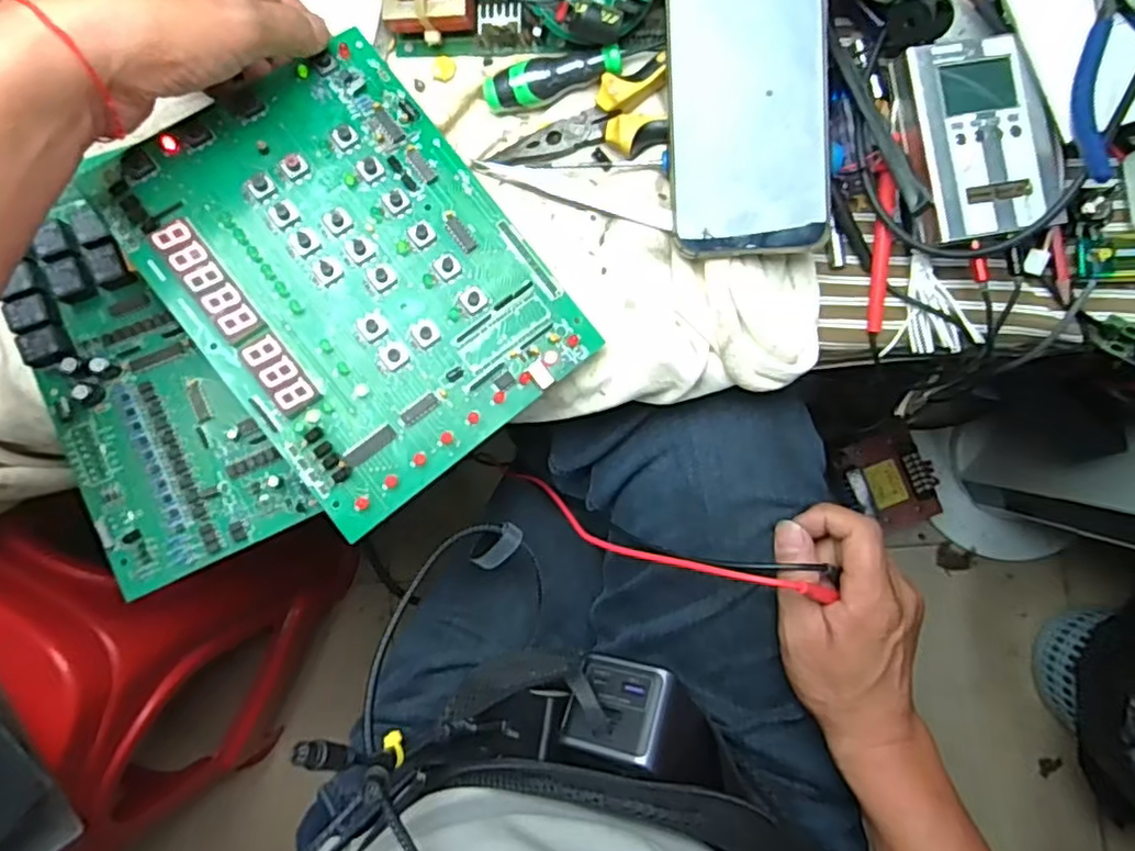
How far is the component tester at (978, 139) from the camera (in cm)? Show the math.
Opposite edges: (945, 43), (1011, 234)
True span: about 10.7 cm
Span in the image = sqrt((1011 - 945)^2 + (234 - 43)^2) = 202 px
Focal length: about 680 px
Depth = focal length * true span / span in the image = 680 * 10.7 / 202 = 36.0 cm
